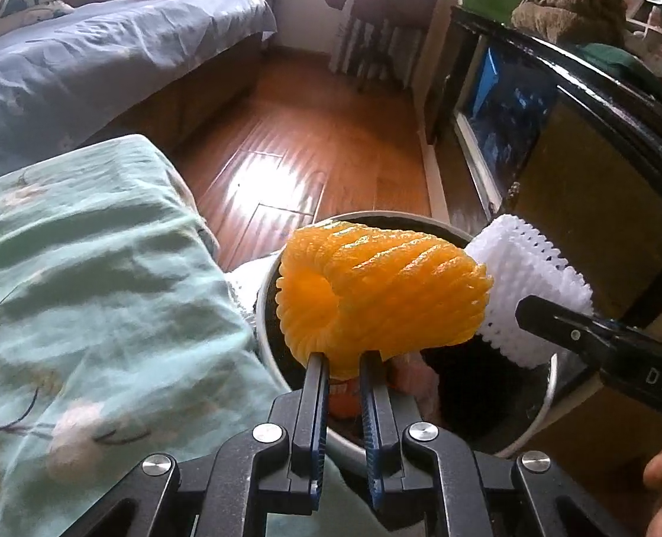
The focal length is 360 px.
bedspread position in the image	(103, 291)
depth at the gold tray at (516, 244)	not in this picture
